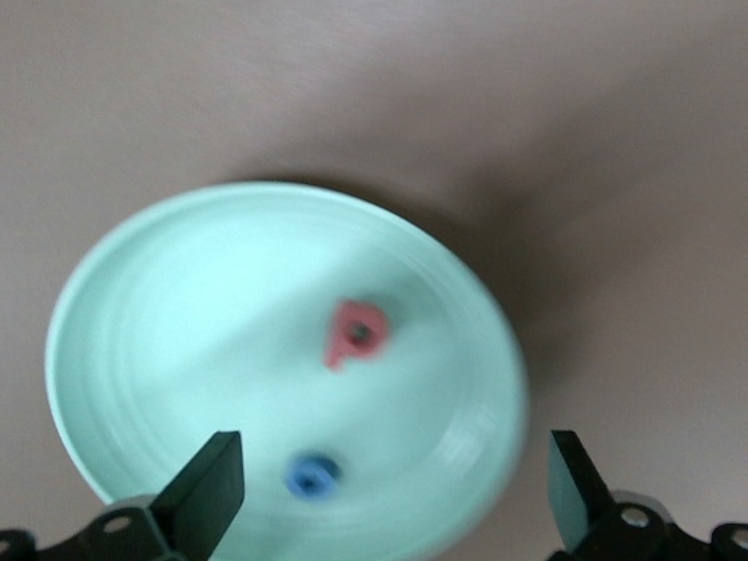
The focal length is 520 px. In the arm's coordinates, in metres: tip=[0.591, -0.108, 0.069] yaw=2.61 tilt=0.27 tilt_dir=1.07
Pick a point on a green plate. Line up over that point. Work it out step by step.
Green plate: at (159, 281)
Where the gripper would land: (404, 335)
Offset right in the image ~ -0.100 m
Offset up in the image ~ 0.030 m
Image right, in the arm's axes = (cos(yaw), sin(yaw)) = (cos(2.61), sin(2.61)) = (-0.862, 0.507)
Image up, in the arm's axes = (-sin(yaw), cos(yaw)) = (-0.507, -0.862)
Move = offset right * image right + offset up * image up = -0.100 * (-0.862, 0.507) + 0.030 * (-0.507, -0.862) = (0.071, -0.077) m
Target = tip + move = (0.591, -0.108) + (0.071, -0.077) = (0.662, -0.185) m
Length of the move = sqrt(0.071**2 + (-0.077)**2) = 0.105 m
Lined up already (within 0.02 m)? 0.105 >= 0.02, so no
